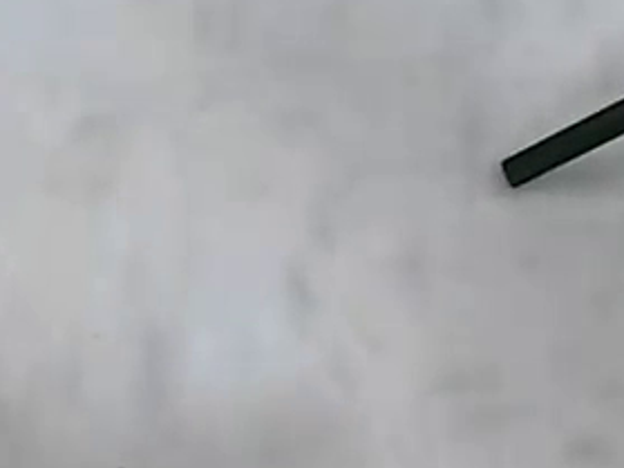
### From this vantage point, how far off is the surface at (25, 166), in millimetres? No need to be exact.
162

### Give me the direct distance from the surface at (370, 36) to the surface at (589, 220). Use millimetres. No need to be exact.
43

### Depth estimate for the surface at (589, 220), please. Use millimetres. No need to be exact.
158

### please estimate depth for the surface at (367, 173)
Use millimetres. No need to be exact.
160

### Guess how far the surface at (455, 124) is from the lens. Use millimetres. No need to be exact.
162

